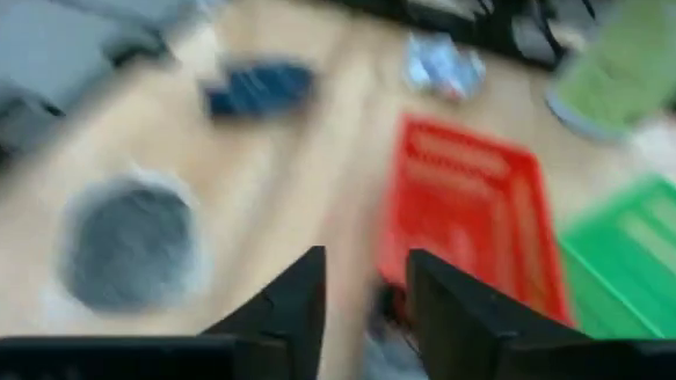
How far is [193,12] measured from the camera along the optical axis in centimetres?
46.9

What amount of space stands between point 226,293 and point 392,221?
0.377 ft

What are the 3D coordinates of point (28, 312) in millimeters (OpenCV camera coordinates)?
(-176, 70, 205)

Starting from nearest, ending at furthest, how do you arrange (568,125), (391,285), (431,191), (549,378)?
(549,378), (391,285), (431,191), (568,125)

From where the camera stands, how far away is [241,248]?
262mm

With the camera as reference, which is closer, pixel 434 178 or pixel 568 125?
pixel 434 178

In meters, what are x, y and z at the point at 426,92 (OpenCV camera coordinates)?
(0.104, -0.116, 0.450)

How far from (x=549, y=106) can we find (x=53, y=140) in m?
0.528

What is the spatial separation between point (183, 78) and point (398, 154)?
9.42 inches

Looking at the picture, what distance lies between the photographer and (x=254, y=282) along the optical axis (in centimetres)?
24.8

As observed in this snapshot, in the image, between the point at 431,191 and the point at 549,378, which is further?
the point at 431,191

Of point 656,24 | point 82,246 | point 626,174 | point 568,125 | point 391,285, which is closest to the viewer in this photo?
point 391,285

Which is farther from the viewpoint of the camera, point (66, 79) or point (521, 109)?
point (521, 109)

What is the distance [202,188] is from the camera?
29.0cm

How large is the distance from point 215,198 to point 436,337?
0.237 metres

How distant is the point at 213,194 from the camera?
0.288 meters

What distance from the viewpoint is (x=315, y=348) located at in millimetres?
82

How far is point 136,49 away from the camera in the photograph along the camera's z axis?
1.268 feet

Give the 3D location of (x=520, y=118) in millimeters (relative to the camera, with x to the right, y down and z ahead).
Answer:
(215, -84, 452)

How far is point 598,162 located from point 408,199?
0.834 ft

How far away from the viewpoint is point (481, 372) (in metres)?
0.061

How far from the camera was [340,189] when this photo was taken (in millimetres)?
319

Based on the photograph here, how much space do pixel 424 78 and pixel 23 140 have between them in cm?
39.1
